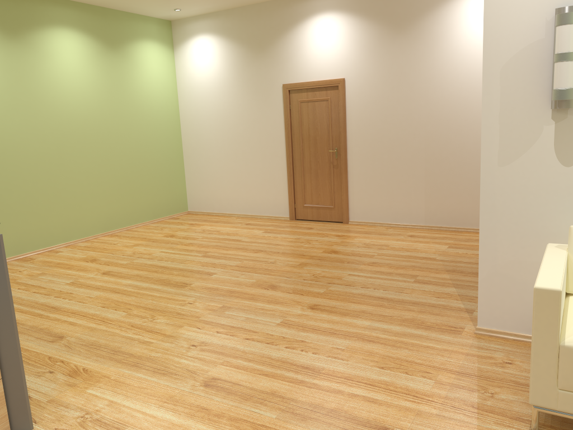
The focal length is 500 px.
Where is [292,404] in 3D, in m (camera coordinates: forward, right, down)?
(2.77, 0.03, 1.06)

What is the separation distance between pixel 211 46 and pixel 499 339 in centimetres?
654

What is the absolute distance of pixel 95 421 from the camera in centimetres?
270

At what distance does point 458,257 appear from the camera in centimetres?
540

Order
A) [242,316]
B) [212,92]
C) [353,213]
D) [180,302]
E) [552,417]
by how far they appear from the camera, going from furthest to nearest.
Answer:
[212,92]
[353,213]
[180,302]
[242,316]
[552,417]

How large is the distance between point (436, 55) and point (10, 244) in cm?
594

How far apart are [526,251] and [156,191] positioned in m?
6.40

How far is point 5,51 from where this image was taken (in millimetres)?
6118

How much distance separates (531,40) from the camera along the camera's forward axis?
303cm

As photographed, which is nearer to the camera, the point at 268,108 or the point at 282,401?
the point at 282,401

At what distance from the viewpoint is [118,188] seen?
7710 millimetres

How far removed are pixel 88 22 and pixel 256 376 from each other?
609cm

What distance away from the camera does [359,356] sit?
10.8ft

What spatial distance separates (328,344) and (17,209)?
4799 millimetres

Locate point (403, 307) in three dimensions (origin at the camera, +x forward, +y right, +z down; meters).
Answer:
(4.08, 0.96, 0.76)

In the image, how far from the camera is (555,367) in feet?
7.59

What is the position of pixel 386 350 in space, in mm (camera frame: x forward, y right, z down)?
(3344, 673, 914)

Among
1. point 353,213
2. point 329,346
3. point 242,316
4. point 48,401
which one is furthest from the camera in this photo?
point 353,213

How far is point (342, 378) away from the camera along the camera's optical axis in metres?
3.02

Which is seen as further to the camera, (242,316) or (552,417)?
(242,316)

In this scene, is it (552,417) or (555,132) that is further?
(555,132)

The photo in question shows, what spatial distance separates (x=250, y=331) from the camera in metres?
3.78

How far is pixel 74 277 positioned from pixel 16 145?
211 cm
